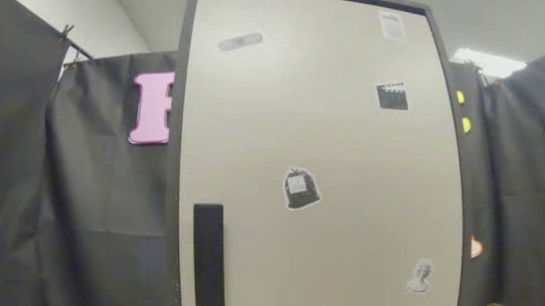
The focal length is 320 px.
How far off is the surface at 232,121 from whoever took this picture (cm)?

37.2

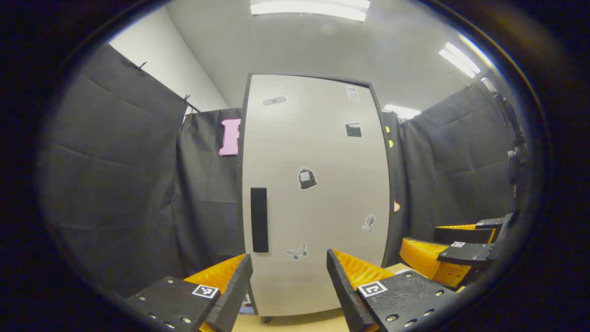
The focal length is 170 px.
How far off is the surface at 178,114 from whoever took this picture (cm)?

100.1

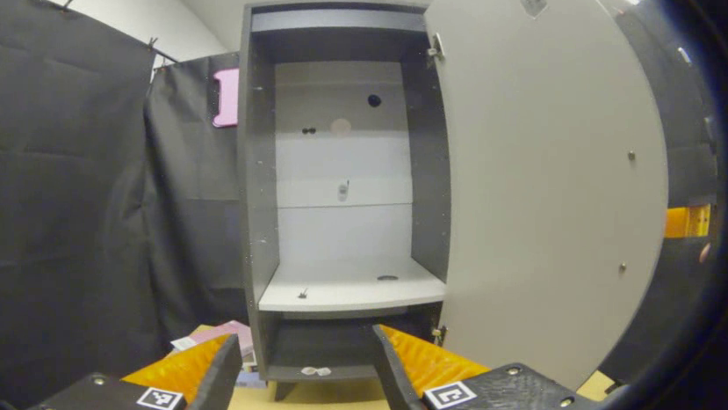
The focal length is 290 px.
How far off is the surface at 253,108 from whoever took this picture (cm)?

47.0

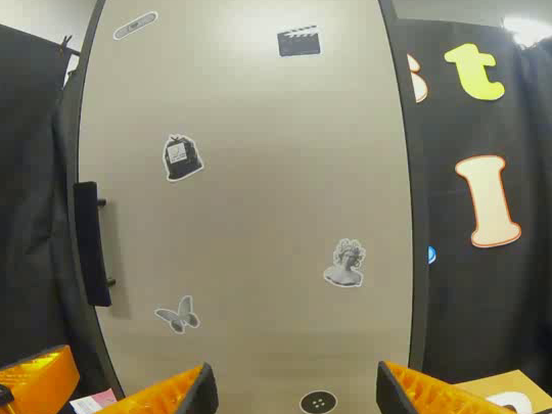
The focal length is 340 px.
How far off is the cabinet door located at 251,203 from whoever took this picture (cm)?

32.8

